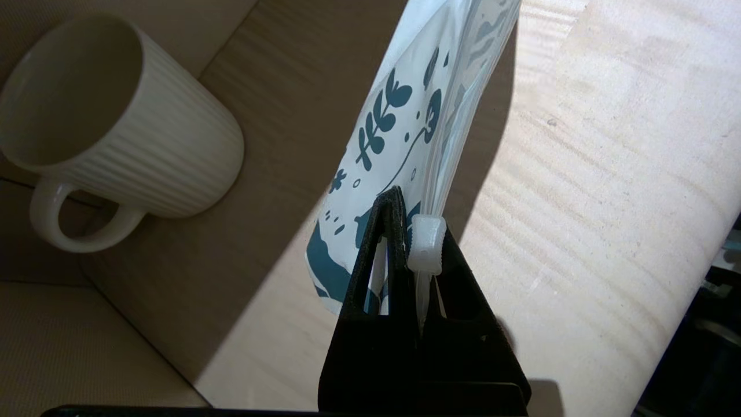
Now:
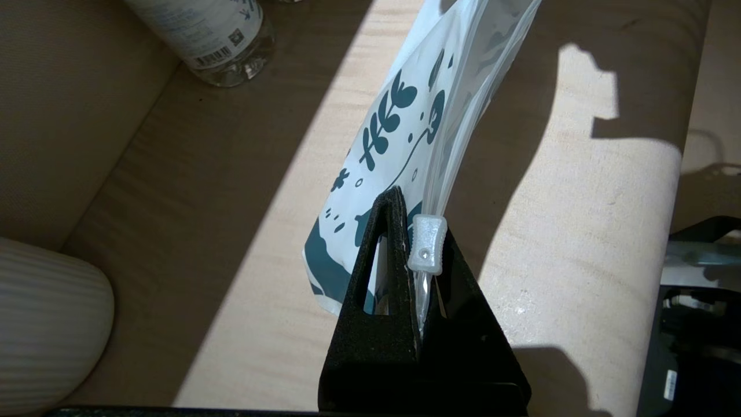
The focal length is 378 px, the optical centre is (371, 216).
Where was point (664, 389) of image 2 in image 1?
hidden
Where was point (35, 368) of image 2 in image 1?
[195, 177]
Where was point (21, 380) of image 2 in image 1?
[184, 185]
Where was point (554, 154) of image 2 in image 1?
[681, 84]
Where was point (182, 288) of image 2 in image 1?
[308, 142]
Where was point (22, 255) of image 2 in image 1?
[192, 79]
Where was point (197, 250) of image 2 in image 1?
[324, 112]
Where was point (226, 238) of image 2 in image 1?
[353, 107]
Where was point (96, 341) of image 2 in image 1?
[232, 172]
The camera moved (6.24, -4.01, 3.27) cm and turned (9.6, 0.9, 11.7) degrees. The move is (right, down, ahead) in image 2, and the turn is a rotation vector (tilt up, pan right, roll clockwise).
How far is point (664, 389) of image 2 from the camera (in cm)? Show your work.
Match in image 1: hidden, so can't triangulate
Depth by eye ≈ 57.8 cm
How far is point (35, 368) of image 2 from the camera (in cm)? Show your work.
Match in image 1: (195, 177)
Lens distortion: small
Without the rotation = (195, 177) rotated by (-9.6, -0.9, -11.7) degrees = (189, 278)
Shift in x = 189 − 35 = 154 px
Pixels from centre = 189 − 371 = -182 px
Depth = (focal length × move right − pixels from centre × move ahead) ÷ shift = (378 × 6.24 − (-182) × 3.27) ÷ 154 = (2358.72 − (-595.14)) ÷ 154 = 2953.86 ÷ 154 = 19.2 cm
